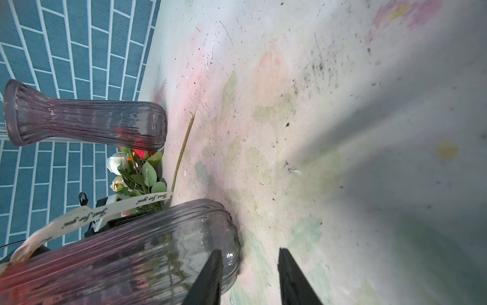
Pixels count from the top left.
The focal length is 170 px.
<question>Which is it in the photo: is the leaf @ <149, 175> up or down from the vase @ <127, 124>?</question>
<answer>Down.</answer>
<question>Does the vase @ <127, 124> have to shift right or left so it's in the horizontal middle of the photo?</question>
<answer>Right.</answer>
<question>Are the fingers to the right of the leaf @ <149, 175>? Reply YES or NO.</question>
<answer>YES.</answer>
